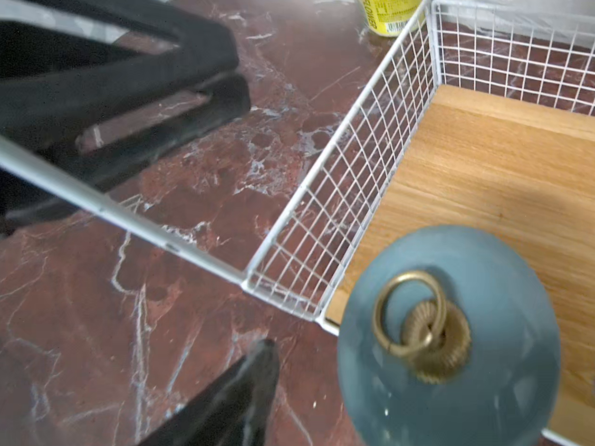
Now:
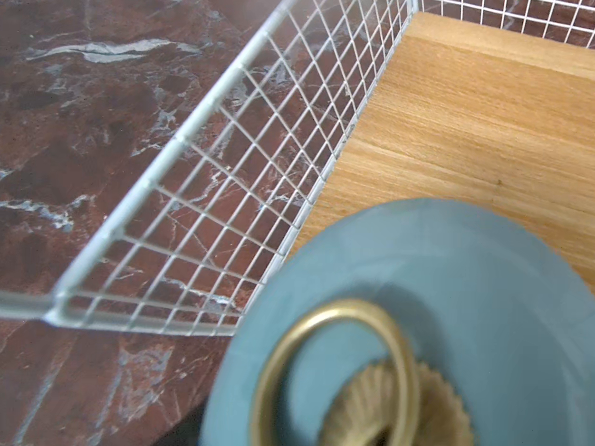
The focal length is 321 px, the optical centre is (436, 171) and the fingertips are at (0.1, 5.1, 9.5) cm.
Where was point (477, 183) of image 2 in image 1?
[485, 215]
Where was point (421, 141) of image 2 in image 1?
[443, 184]
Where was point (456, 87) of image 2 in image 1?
[469, 142]
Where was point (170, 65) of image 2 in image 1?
[258, 126]
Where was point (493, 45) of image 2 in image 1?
[498, 110]
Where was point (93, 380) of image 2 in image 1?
[216, 351]
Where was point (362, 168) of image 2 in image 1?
[400, 203]
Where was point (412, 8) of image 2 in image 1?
[437, 82]
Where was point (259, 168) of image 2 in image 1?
[337, 204]
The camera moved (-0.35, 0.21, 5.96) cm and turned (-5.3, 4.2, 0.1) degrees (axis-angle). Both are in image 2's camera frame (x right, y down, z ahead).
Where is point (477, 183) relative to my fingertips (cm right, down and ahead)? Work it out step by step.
In image 1: (485, 215)
Lens distortion: small
Corrected for the turn = (485, 215) rotated by (5.3, -4.2, -0.1) degrees = (461, 185)
Parallax in x = 461 - 477 = -16 px
Pixels from centre = 461 - 436 = 25 px
Depth = (focal length * move right - pixels from centre * move ahead) / parallax = (321 * (-0.35) - 25 * 5.96) / (-16) = (-112.35 - 149) / (-16) = -261.35 / (-16) = 16.3 cm
Right of the camera = (x - centre x) * depth / focal length = (477 - 436) * 16.3 / 321 = 2.1 cm
Down from the camera = (y - centre y) * depth / focal length = (183 - 171) * 16.3 / 321 = 0.6 cm
From the fingertips = (right, down, depth) - fingertips = (2.1, 0.6, 16.3) - (0.1, 5.1, 9.5) = (2.0, -4.5, 6.8) cm
Between the fingers? no
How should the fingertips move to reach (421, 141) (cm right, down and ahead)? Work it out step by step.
In image 1: (443, 184)
Lens distortion: small, but non-square pixels can throw off triangulation
Estimated depth ~ 16.9 cm
Right of the camera = (x - centre x) * depth / focal length = (421 - 436) * 16.9 / 321 = -0.8 cm
Down from the camera = (y - centre y) * depth / focal length = (141 - 171) * 16.9 / 321 = -1.6 cm
From the fingertips = (right, down, depth) - fingertips = (-0.8, -1.6, 16.9) - (0.1, 5.1, 9.5) = (-0.9, -6.7, 7.4) cm
Between the fingers? no
